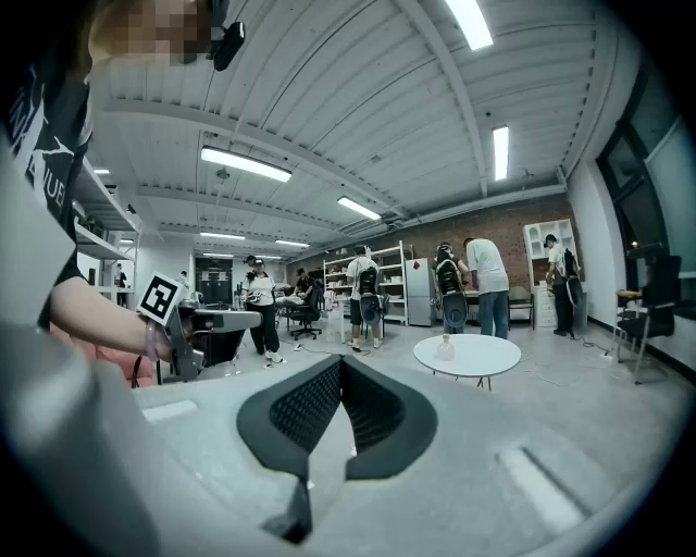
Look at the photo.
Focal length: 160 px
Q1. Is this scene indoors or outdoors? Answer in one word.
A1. Indoors

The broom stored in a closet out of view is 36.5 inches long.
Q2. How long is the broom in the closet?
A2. The broom is 36.5 inches long.

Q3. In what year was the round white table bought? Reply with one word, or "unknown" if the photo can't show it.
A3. Unknown

Q4. Estimate the distance from the camera to the container seen at (444, 346). Give it in m. Answer in a sentence.
A4. Along the camera's viewing axis, the container seen at (444, 346) is 0.62 m out.

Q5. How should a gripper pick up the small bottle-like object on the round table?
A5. Grip it gently around its body and lift it straight up so that it doesn't tip over.

